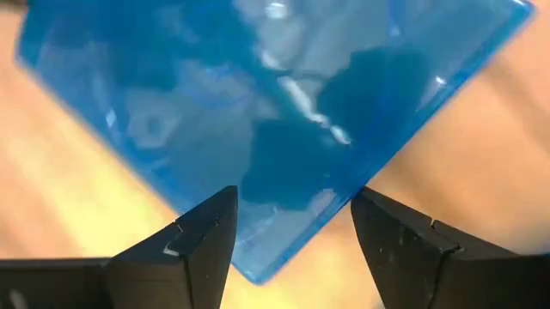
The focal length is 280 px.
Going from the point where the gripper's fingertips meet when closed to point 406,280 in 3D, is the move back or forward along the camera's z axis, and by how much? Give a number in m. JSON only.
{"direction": "back", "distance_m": 0.037}

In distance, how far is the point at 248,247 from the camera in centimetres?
14.2

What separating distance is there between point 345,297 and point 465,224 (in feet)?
0.203

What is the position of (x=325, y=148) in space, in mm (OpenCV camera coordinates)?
(22, -2, 119)

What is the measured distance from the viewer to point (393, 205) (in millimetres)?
84

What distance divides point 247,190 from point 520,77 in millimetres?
112

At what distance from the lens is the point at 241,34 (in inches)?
4.79

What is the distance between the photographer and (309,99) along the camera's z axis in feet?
0.384

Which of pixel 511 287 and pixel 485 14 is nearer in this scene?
pixel 511 287

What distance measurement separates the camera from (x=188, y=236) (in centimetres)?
6.7

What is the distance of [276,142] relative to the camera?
4.96 inches

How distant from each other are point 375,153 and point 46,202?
8.51 inches

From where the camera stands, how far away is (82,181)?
174 mm

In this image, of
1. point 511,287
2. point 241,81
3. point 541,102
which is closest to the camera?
point 511,287

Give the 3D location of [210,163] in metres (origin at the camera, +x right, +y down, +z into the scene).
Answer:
(-0.032, 0.004, 0.139)

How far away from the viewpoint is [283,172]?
128mm

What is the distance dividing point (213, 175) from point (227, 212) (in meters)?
0.056

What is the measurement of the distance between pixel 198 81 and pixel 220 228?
0.080 meters

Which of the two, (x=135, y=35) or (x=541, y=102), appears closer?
(x=541, y=102)

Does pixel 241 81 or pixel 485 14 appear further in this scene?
pixel 241 81

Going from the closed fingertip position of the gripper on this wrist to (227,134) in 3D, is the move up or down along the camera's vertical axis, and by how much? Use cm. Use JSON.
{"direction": "up", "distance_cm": 2.8}

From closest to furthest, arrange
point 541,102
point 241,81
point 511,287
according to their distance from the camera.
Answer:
point 511,287, point 541,102, point 241,81

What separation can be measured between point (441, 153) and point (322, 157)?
4.5cm

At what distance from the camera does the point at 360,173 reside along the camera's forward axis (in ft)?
0.382

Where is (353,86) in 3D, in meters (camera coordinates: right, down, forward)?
(0.032, -0.027, 0.110)

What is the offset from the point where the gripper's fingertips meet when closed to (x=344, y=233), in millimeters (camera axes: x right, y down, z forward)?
(21, 17, 14)

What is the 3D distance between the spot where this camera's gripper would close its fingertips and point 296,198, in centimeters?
1.9
